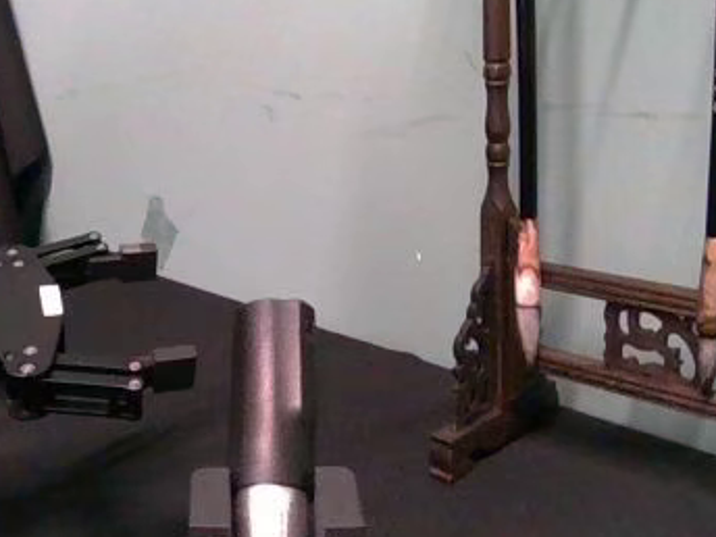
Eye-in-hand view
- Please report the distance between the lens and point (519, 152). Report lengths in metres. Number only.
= 0.399
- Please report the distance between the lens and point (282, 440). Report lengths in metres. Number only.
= 0.158
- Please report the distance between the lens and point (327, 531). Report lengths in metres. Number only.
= 0.148
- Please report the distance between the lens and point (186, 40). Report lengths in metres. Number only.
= 0.690
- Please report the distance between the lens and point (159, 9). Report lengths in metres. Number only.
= 0.705
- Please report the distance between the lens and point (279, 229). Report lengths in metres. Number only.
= 0.663
